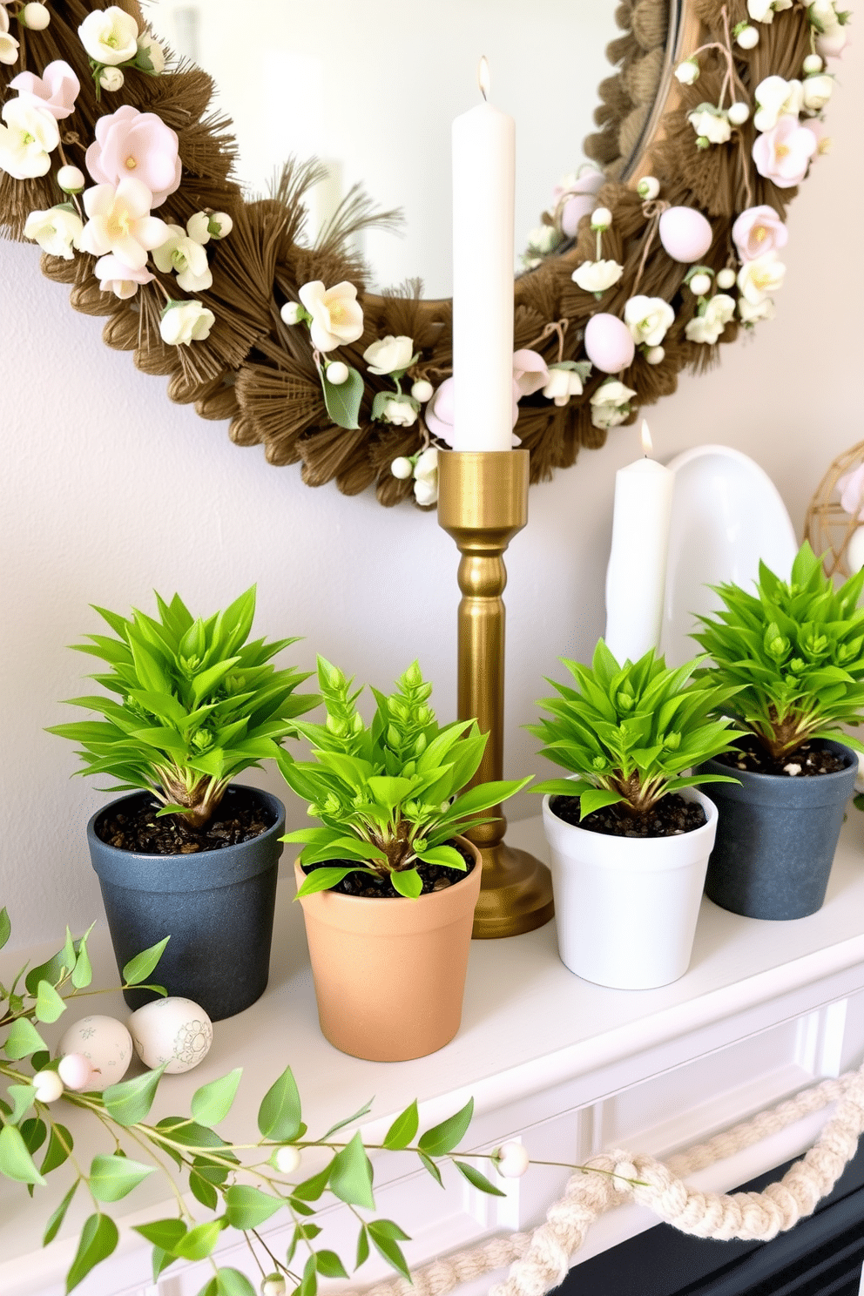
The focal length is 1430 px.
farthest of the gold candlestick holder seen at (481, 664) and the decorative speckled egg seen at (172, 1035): The gold candlestick holder.
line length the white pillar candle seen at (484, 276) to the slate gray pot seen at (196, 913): 15 inches.
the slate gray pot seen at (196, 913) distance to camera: 30 inches.
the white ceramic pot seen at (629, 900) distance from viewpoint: 31 inches.
